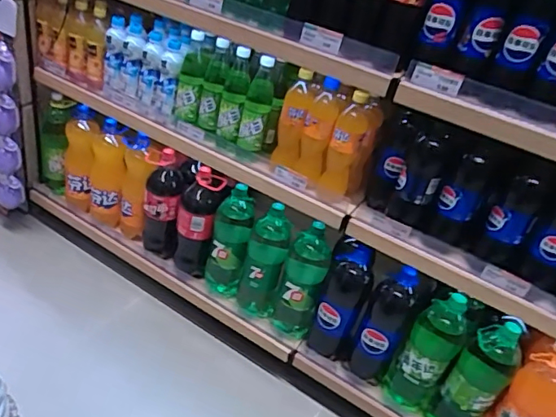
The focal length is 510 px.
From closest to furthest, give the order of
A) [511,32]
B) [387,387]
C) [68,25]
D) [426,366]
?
1. [511,32]
2. [426,366]
3. [387,387]
4. [68,25]

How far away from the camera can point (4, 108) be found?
1422 millimetres

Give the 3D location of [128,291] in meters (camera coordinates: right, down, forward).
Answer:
(-0.466, 0.257, 1.530)

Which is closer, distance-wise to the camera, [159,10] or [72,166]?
[159,10]

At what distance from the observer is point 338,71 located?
1.02 metres

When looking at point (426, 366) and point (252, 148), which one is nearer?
point (426, 366)

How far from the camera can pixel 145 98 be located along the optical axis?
4.385ft

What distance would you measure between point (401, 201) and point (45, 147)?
3.789ft

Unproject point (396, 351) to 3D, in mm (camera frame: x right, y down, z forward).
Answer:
(266, 324, 1159)

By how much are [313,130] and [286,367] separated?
658mm

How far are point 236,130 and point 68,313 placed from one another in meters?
0.74

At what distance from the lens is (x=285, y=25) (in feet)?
3.46

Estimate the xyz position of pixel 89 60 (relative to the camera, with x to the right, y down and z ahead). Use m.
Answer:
(-0.532, -0.417, 1.407)

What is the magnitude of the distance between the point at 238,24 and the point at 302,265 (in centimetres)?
60.4

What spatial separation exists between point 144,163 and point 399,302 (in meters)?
0.79

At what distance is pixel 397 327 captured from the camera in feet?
3.78

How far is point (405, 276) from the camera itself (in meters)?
1.12

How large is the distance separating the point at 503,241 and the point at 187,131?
2.498 ft

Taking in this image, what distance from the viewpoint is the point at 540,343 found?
1078 mm

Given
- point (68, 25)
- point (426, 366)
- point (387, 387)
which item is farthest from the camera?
point (68, 25)

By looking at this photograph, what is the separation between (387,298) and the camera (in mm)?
1157

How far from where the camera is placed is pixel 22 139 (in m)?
1.60
